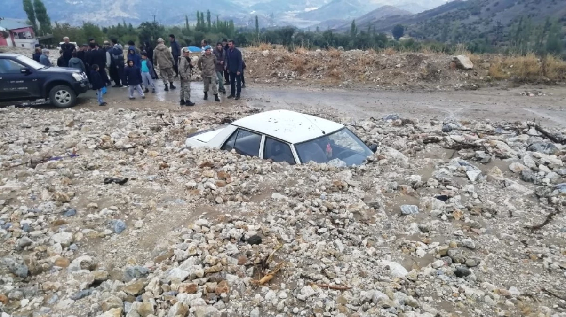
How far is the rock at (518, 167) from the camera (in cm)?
626.6
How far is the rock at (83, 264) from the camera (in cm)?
397.9
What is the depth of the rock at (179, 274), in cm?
359.6
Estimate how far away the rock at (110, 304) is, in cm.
328.7
